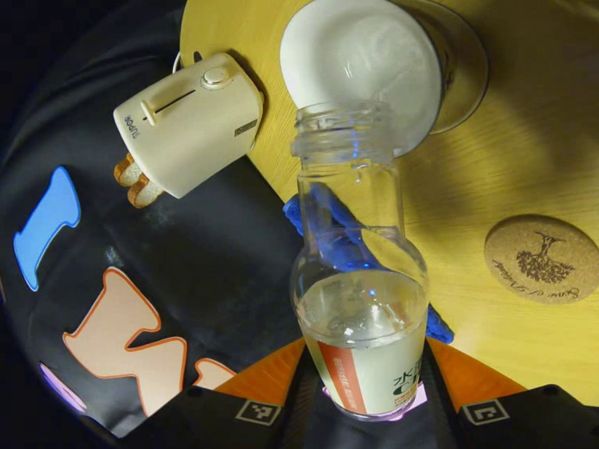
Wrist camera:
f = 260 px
Does the camera see the surface at (233, 274) from a shorter distance than the coaster located at (544, 258)? Reply YES or NO.
NO
Find how much deeper the surface at (288, 210) is than the surface at (489, 372) in this image.
0.224 m
Tell me how far into the scene the open teacup located at (363, 63) sits, measured from the camera.
0.095 m
For this image, determine the depth of the surface at (184, 240).
0.460 m
Let me know the depth of the surface at (578, 316).
0.088 m
Which of the surface at (291, 422) and the surface at (475, 229) is at the front, depth-wise?
The surface at (291, 422)
